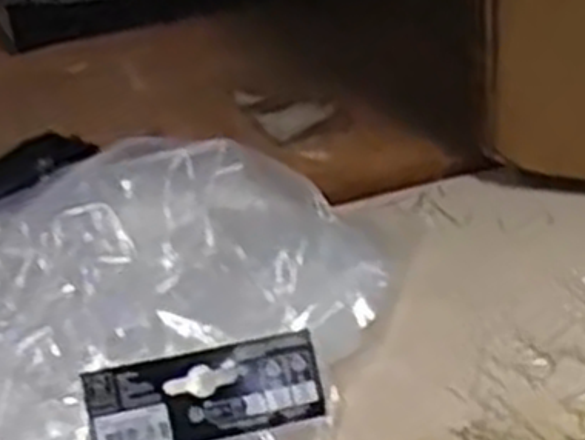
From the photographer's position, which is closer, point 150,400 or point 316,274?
point 150,400

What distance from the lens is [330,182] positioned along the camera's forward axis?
2.373 ft

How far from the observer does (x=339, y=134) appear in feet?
2.415

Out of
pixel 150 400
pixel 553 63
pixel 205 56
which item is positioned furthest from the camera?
pixel 205 56

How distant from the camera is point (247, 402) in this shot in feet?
1.652

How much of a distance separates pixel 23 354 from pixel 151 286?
0.277 feet

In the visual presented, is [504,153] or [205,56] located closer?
[504,153]

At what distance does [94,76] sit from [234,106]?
142 mm

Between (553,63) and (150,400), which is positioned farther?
(553,63)

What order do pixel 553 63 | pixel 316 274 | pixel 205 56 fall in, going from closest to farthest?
pixel 316 274
pixel 553 63
pixel 205 56

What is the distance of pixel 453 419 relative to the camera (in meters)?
0.547

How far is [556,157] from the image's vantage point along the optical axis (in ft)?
2.246

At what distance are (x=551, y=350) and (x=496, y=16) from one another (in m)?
0.196

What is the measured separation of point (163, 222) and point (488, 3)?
0.223 meters

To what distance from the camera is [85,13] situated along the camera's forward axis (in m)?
0.846

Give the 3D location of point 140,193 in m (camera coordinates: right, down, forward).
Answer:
(-0.076, -0.013, 0.601)

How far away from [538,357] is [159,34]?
1.373 ft

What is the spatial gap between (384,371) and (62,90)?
15.40 inches

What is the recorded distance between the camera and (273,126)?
761 millimetres

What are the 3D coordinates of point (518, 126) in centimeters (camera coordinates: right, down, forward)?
(13.4, -5.6, 67.9)

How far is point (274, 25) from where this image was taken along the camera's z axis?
89.2cm

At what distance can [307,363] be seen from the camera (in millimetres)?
511

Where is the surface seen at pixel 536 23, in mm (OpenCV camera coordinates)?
(136, -110, 637)
